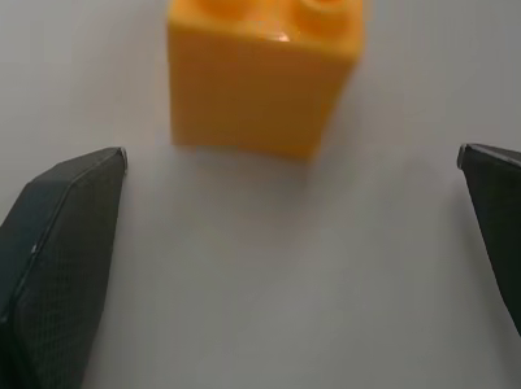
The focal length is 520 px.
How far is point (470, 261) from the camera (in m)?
0.096
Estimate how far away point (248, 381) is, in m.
0.084
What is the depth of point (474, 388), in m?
0.082
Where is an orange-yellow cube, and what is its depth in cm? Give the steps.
Location: (266, 42)
Edge pixels: (168, 12), (362, 38)
Apparent span = √((362 - 168)² + (38 - 12)²) = 196 px
True span ≈ 3.0 cm
Distance from the camera = focal length × true span / apparent span = 520 × 3.0 / 196 = 8.0 cm
